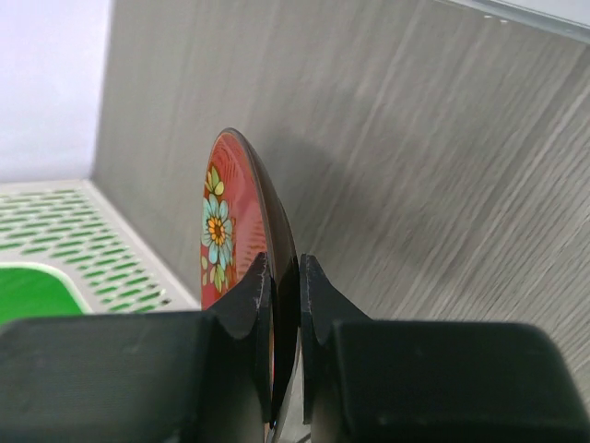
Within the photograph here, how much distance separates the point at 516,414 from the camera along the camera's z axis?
0.029 meters

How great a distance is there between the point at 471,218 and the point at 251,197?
0.116m

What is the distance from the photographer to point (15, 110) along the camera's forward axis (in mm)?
361

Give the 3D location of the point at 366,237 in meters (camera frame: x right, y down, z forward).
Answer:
(0.044, 0.010, 0.229)

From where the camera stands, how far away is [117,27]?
366 millimetres

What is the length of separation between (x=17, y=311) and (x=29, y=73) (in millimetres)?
229

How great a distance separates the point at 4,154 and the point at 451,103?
17.10 inches

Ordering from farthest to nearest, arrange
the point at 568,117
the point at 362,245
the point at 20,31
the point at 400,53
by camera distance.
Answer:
1. the point at 20,31
2. the point at 362,245
3. the point at 400,53
4. the point at 568,117

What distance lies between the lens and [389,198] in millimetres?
216

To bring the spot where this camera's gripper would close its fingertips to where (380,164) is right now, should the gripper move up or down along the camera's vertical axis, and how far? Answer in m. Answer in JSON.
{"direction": "up", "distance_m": 0.052}

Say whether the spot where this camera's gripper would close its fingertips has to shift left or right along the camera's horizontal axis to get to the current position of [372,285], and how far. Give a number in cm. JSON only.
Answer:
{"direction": "right", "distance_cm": 5.2}

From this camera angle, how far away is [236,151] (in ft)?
0.577

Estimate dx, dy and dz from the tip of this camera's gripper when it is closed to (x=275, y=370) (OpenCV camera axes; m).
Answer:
(-0.003, 0.025, -0.046)

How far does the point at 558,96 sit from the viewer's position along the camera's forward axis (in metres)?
0.160

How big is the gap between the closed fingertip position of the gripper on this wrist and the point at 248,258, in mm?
48

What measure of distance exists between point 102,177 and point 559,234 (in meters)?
0.447

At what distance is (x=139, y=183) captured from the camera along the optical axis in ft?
1.256

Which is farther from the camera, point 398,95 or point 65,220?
point 65,220

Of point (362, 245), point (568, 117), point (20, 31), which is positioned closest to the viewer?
point (568, 117)

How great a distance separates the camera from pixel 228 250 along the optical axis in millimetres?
213

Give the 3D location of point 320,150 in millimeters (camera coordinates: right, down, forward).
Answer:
(16, -47, 241)

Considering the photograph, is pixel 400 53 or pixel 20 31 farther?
pixel 20 31

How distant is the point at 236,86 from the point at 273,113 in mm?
44

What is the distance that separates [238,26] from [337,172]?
13.8 cm

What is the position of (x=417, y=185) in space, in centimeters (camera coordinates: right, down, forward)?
(6.9, -2.0, 20.5)

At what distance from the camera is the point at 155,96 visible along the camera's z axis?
0.343 m

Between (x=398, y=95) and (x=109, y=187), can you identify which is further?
(x=109, y=187)
